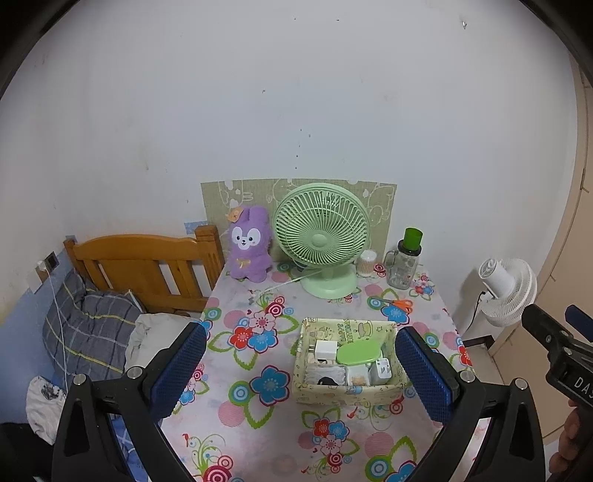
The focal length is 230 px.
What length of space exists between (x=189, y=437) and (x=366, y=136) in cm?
82.3

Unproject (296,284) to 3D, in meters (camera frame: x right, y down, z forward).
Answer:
(-0.008, 0.077, 0.683)

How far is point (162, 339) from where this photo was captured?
0.556 metres

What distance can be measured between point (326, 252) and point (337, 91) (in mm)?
426

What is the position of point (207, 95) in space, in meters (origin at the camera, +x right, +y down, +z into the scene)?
(-0.253, -0.451, 0.472)

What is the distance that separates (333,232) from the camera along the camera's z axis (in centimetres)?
46.3

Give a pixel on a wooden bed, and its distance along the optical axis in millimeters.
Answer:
[148, 267], 779 millimeters

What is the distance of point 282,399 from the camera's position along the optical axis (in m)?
0.394

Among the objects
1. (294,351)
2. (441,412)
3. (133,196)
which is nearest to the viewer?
(441,412)

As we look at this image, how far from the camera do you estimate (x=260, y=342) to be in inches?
20.25

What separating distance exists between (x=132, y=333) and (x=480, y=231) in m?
1.384

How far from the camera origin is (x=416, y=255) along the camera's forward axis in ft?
1.891

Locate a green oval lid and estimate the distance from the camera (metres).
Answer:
(358, 352), 0.426 metres

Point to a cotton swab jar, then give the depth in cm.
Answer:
[367,262], 67.8 cm

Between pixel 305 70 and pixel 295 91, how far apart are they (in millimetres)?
66

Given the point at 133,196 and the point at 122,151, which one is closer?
the point at 122,151

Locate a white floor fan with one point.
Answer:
[508, 293]

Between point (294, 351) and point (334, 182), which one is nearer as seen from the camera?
point (294, 351)

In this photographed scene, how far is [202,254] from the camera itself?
0.728 m

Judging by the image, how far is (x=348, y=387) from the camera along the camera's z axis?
0.324 m

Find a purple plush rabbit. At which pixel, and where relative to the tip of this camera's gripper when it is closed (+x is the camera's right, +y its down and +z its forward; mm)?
[247, 244], offset (-148, -76, 512)

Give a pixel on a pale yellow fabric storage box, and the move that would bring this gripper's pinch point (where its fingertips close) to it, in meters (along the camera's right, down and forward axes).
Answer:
[345, 394], offset (0.076, 0.189, 0.195)

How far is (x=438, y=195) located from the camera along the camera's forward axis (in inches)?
24.48
